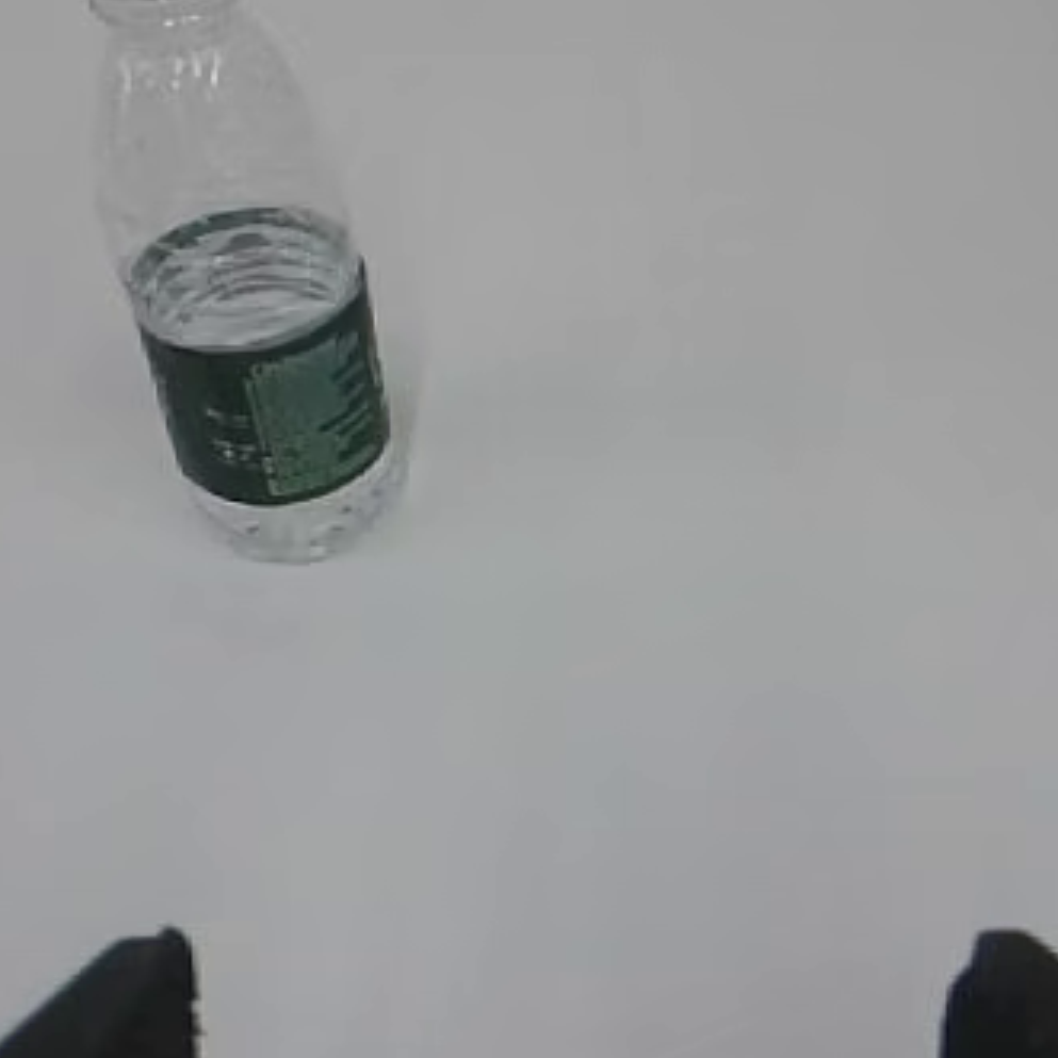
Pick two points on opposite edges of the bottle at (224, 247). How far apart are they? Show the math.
True size: about 5.5 cm
Endpoints: (123, 279), (343, 211)
Size in pixels = sqrt((343 - 123)^2 + (279 - 211)^2) = 230 px
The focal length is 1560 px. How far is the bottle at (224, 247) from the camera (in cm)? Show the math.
Distance from the camera = focal length * true size / size in pixels = 1560 * 5.5 / 230 = 37.3 cm
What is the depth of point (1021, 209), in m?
0.535
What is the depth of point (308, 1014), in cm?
35.9
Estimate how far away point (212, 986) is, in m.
0.364
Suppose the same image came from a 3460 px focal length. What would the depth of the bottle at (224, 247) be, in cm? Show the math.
Distance from the camera = focal length * true size / size in pixels = 3460 * 5.5 / 230 = 82.7 cm
